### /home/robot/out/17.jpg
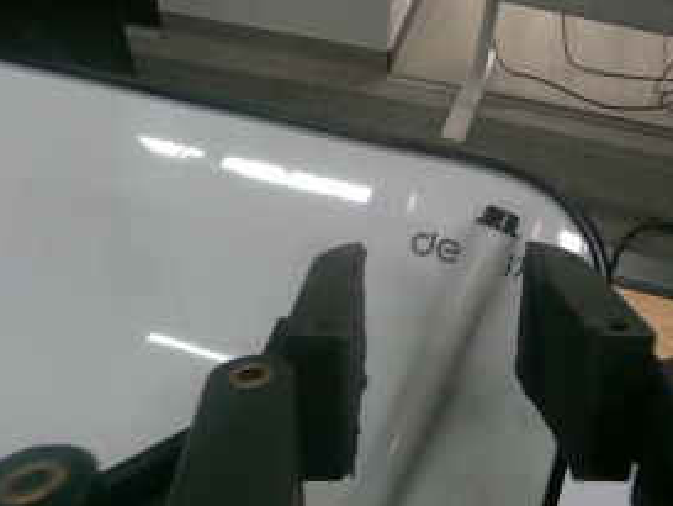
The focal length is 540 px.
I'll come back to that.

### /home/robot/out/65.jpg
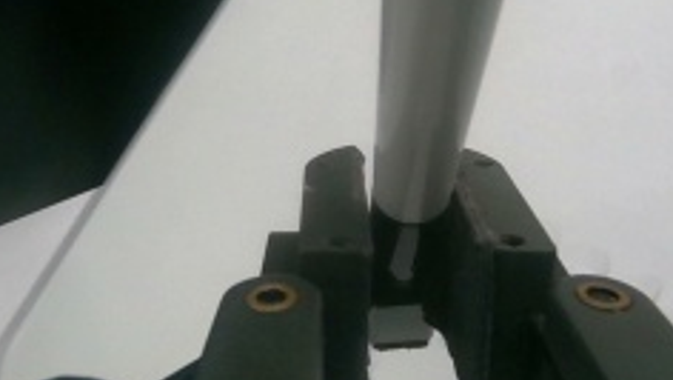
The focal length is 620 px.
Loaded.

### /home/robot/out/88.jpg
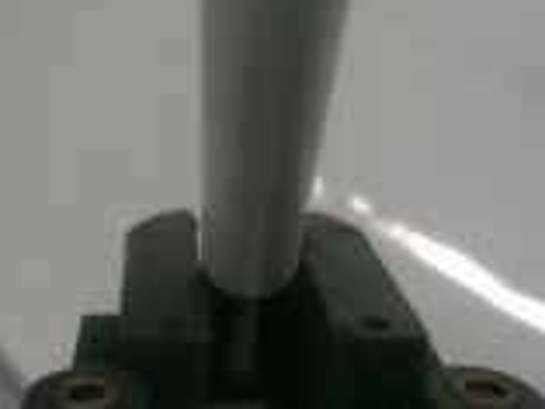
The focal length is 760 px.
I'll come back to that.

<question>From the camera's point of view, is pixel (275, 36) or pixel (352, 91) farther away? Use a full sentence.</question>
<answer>Of pixel (352, 91) and pixel (275, 36), the one sitting further away is pixel (352, 91).</answer>
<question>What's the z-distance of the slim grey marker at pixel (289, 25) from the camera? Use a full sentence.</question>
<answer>The slim grey marker at pixel (289, 25) appears at a camera distance of 6.1 cm.</answer>
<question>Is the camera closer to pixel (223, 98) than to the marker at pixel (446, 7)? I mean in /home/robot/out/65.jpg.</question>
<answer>no</answer>
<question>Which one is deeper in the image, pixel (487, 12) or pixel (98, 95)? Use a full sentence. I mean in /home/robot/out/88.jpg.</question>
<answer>From the camera's viewpoint, the farther of pixel (98, 95) and pixel (487, 12) is pixel (98, 95).</answer>
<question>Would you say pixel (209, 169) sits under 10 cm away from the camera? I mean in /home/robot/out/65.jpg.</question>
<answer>no</answer>
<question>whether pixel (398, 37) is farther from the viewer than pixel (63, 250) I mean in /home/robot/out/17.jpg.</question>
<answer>yes</answer>
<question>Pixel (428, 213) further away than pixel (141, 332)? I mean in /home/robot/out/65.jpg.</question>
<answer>no</answer>
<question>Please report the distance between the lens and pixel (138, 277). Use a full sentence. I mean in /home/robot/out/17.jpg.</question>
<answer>Pixel (138, 277) is at a depth of 13.9 cm.</answer>
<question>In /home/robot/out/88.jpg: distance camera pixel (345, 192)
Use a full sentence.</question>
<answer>The camera is separated from pixel (345, 192) by 19.2 cm.</answer>
